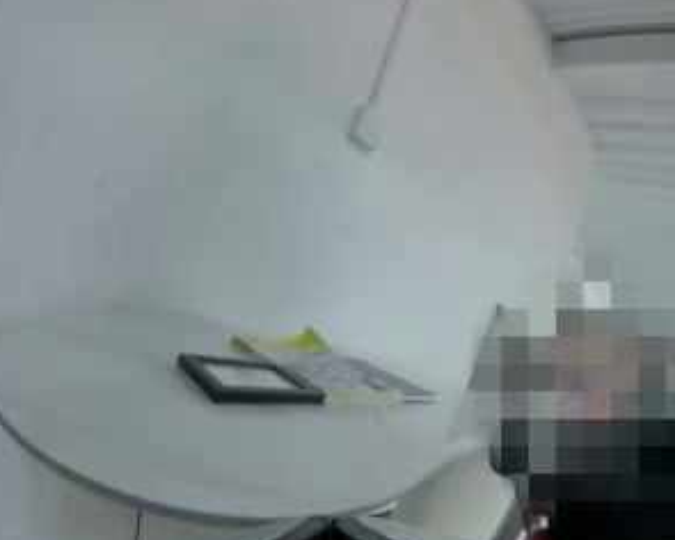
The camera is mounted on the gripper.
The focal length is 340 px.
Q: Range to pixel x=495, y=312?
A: The camera sees pixel x=495, y=312 at a depth of 151.4 cm.
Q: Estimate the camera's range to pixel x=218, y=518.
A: The z-distance from the camera to pixel x=218, y=518 is 15.5 cm.
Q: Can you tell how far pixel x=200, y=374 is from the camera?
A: The z-distance from the camera to pixel x=200, y=374 is 34.8 cm.
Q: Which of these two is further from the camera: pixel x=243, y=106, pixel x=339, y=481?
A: Seen from the camera, of pixel x=243, y=106 and pixel x=339, y=481 the further one is pixel x=243, y=106.
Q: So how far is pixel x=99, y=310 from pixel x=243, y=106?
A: As the crow flies, pixel x=99, y=310 to pixel x=243, y=106 is 49.6 cm.
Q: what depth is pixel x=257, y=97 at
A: Pixel x=257, y=97 has a depth from the camera of 71.6 cm.
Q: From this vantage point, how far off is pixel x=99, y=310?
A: The estimated depth of pixel x=99, y=310 from the camera is 56.0 cm.
